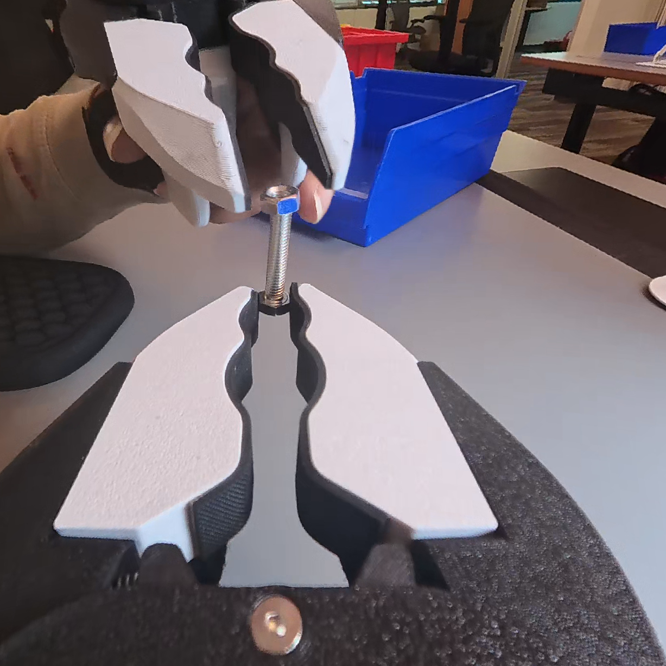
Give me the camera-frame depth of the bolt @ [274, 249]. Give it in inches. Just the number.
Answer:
4.7
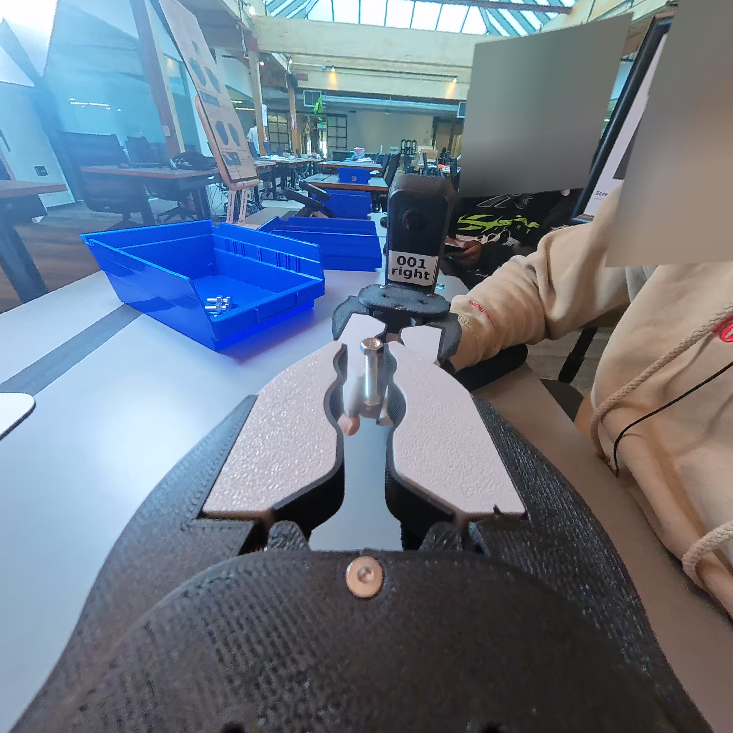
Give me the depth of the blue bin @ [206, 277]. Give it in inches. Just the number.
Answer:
24.3
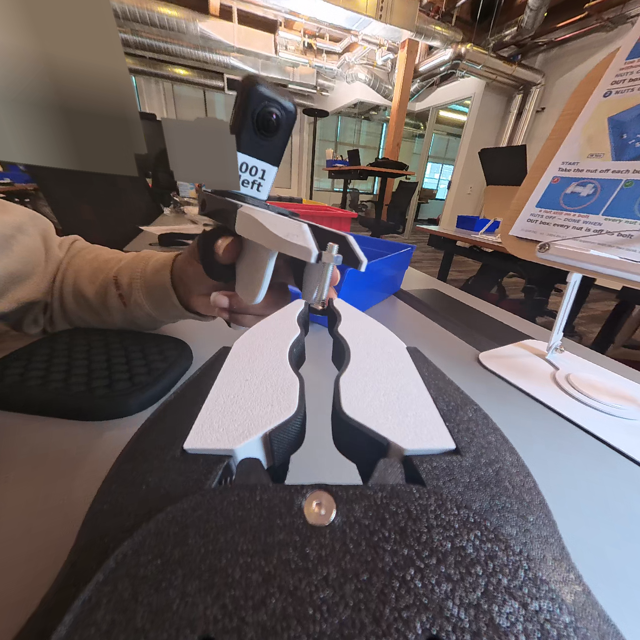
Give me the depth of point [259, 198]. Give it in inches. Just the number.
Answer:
9.7
